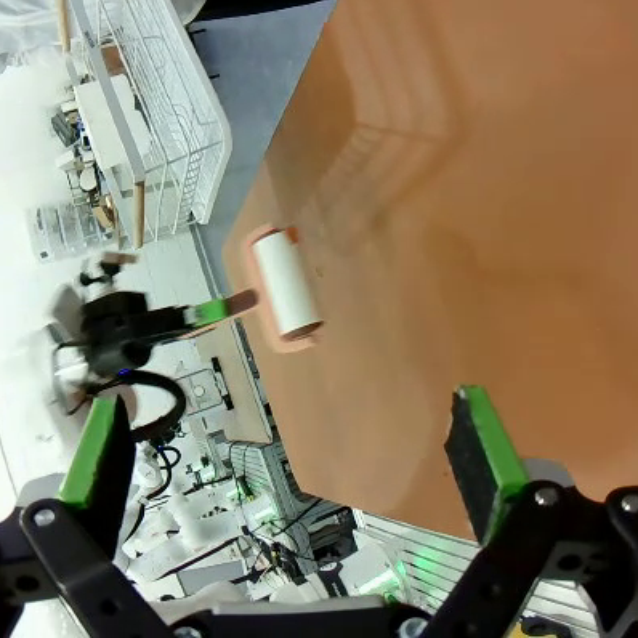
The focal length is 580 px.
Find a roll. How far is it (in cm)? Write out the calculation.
Position in the image: (295, 316)
Endpoints: (268, 235), (302, 335)
Size in pixels = √((302 − 268)² + (335 − 235)²) = 106 px
Real size ≈ 11.3 cm
Depth = focal length × real size ÷ size in pixels = 580 × 11.3 ÷ 106 = 61.8 cm
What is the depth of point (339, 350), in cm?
88.4
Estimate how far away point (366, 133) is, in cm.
62.9
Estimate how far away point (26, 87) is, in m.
3.98
